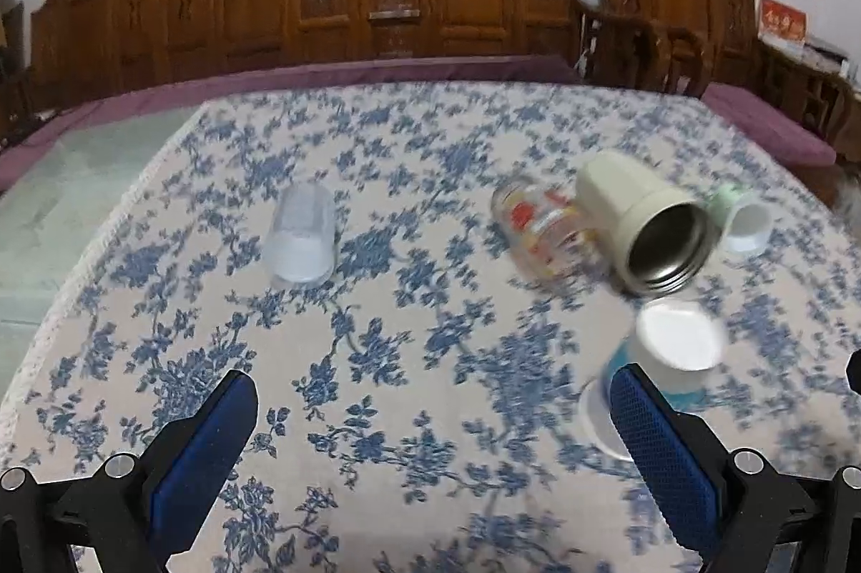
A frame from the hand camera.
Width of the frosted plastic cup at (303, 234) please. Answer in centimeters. 5.4 cm
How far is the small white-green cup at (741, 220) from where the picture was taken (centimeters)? 37.2 cm
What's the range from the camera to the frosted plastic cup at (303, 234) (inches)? 12.9 in
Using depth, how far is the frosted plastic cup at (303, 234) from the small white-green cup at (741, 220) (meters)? 0.419 m
